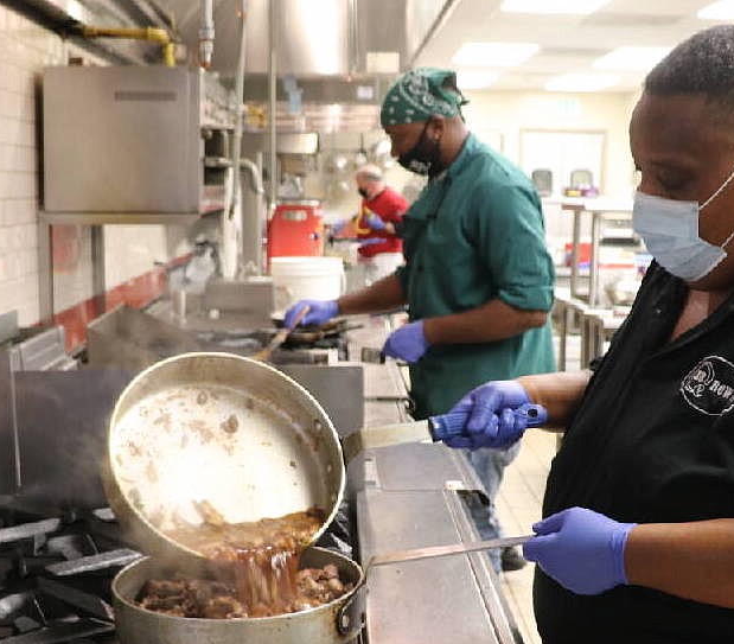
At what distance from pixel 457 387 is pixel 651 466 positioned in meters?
1.65

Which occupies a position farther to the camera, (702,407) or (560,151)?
(560,151)

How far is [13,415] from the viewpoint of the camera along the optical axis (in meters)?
2.01

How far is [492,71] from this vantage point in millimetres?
12274

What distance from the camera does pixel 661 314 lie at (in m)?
1.38

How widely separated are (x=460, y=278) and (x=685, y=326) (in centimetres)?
145

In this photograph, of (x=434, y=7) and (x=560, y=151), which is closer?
(x=434, y=7)

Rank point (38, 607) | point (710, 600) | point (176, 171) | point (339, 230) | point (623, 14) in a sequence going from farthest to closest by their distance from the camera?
point (339, 230)
point (623, 14)
point (176, 171)
point (38, 607)
point (710, 600)

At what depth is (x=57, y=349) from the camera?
242 centimetres

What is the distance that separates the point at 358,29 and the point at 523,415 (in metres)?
3.07

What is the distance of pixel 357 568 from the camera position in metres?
1.43

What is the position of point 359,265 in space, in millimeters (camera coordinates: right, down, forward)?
(-50, -408, 6935)

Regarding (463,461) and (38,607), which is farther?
(463,461)

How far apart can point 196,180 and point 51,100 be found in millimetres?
479

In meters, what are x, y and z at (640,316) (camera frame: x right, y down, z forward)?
(0.42, -0.01, 1.46)

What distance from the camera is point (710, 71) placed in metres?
1.13

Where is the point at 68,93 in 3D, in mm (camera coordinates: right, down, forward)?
(-889, -681, 2917)

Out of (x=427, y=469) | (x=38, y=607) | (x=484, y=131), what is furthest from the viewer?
(x=484, y=131)

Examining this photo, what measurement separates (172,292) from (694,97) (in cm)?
349

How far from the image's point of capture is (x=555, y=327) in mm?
9159

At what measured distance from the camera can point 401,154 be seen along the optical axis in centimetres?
290

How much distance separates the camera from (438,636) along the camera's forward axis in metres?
1.33

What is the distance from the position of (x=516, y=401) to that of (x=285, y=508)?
1.42 ft
